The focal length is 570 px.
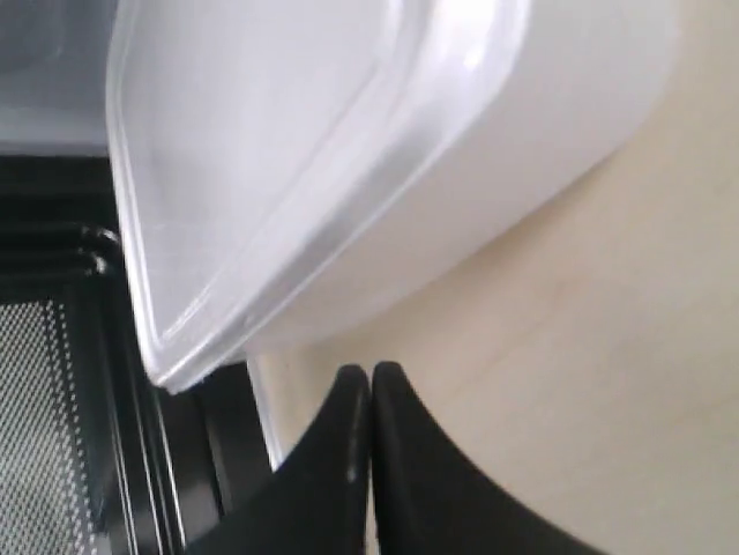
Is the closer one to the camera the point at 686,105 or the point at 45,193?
the point at 686,105

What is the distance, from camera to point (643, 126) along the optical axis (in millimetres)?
112

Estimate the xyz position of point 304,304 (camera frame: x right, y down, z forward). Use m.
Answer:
(-0.019, 0.015, 0.169)

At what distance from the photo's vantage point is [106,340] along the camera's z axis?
234 mm

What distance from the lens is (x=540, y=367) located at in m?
0.14

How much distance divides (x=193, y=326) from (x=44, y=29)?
201 millimetres

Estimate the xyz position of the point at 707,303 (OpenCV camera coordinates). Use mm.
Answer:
(61, 9, 104)

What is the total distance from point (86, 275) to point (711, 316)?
22.8cm

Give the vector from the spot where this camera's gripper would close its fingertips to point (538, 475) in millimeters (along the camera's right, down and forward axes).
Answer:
(42, 21, 17)

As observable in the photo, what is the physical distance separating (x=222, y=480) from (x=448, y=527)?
0.18 metres

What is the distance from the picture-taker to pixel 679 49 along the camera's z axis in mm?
106

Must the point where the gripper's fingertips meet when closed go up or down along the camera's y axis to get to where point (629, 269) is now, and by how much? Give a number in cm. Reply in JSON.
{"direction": "up", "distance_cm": 2.9}

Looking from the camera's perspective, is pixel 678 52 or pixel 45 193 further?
pixel 45 193

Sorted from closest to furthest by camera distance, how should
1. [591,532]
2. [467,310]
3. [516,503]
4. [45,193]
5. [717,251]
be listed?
[516,503]
[717,251]
[591,532]
[467,310]
[45,193]

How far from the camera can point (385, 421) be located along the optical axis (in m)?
0.09

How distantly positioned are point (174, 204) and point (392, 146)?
93 millimetres

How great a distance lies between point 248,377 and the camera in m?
0.24

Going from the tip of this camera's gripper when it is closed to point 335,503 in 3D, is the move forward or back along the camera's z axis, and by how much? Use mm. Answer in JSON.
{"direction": "back", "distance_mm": 52}

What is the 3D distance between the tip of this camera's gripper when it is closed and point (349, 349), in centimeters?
8.6

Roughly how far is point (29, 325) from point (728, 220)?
236 mm

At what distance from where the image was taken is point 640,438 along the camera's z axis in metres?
0.12

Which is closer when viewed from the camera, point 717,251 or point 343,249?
point 717,251

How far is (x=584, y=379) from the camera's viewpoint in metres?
0.13

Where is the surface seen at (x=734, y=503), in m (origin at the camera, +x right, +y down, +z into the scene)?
(0.065, 0.044, 0.102)

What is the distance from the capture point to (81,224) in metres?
0.24

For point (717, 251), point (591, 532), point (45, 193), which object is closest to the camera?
point (717, 251)

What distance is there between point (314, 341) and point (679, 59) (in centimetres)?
15.6
